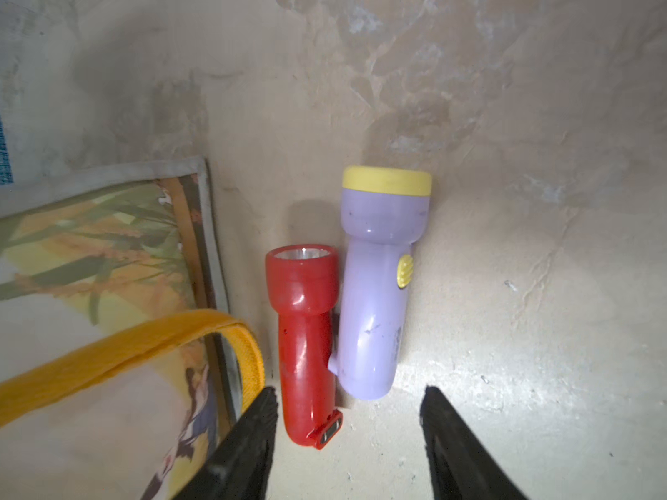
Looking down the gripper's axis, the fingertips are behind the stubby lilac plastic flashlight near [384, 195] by sixty-two millimetres.
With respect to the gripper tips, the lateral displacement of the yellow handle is one hundred two millimetres to the left.
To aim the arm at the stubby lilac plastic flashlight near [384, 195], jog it fourteen millimetres to the right and fifty-one millimetres up.
